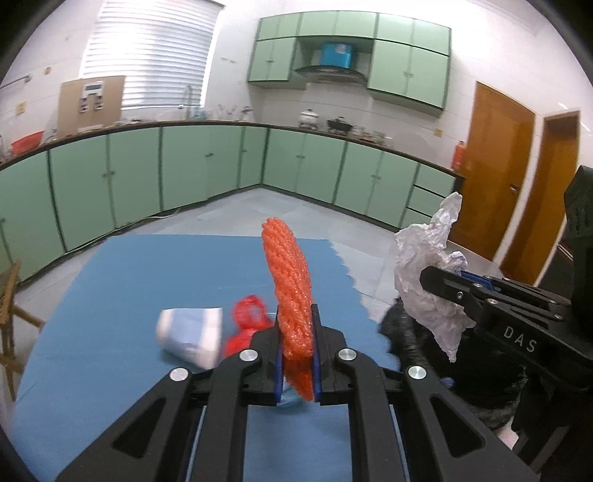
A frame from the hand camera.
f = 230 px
Does this frame include the blue table? True or false?

True.

the depth at point (x=470, y=270)?

The depth is 1.7 m.

checking depth order, point (x=411, y=122) or point (x=229, y=371) nearer the camera?

I'd say point (x=229, y=371).

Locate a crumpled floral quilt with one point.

I can't answer that: there isn't a crumpled floral quilt in the photo.

Which of these two is further from the camera: point (x=305, y=293), the red plastic bag at (x=247, y=326)?

That would be the red plastic bag at (x=247, y=326).

